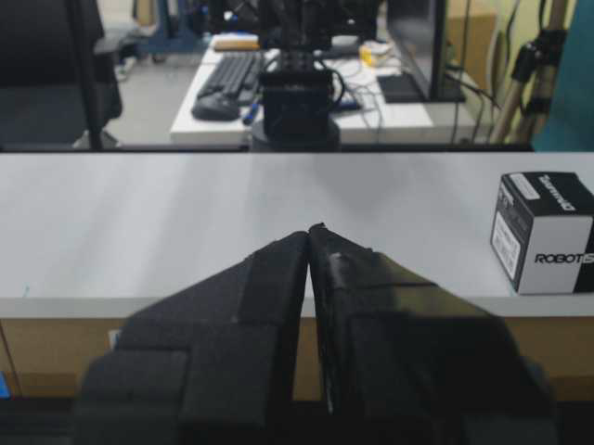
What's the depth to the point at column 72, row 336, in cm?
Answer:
Depth: 40.9 centimetres.
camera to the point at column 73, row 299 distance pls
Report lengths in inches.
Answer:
About 14.4 inches from the camera.
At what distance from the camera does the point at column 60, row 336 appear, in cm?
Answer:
The camera is 40.9 centimetres from the point at column 60, row 336.
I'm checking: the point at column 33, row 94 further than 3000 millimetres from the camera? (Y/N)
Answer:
N
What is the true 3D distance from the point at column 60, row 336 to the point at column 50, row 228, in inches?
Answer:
approx 3.1 inches
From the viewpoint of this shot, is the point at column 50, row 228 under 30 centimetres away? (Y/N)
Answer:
N
